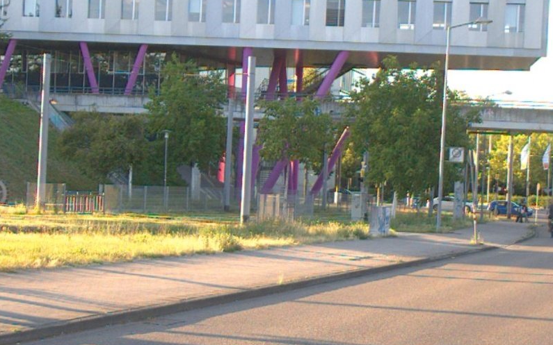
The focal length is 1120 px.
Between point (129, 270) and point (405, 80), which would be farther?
point (405, 80)

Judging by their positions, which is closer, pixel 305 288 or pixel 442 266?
pixel 305 288

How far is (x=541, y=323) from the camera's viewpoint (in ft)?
46.1

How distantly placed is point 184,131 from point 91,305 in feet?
173

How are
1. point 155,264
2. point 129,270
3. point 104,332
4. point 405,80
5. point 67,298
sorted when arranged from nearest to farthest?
point 104,332 < point 67,298 < point 129,270 < point 155,264 < point 405,80

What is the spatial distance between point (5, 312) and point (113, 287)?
3245mm

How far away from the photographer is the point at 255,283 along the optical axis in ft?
57.4

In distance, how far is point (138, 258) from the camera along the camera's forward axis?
2049cm

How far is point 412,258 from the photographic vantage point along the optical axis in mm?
27358

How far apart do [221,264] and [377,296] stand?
424 cm

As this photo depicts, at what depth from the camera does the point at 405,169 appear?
176ft

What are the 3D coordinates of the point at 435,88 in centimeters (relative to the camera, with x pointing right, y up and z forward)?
(780, 396, 5579)

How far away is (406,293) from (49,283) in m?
5.98

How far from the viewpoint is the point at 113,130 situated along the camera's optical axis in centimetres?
6011

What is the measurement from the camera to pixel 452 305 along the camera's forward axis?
16170 mm

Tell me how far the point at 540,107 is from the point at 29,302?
61.0m

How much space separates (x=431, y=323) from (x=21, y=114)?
209ft

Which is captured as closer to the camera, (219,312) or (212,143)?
(219,312)

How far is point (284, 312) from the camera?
14499 millimetres

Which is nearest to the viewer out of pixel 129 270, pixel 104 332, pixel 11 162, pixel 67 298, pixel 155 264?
pixel 104 332

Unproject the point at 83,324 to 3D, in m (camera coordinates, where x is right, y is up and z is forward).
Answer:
(-2.16, -1.63, 12.50)

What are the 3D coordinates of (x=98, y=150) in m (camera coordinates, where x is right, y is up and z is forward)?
(-9.56, 1.11, 59.93)

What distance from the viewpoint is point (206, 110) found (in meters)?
66.3
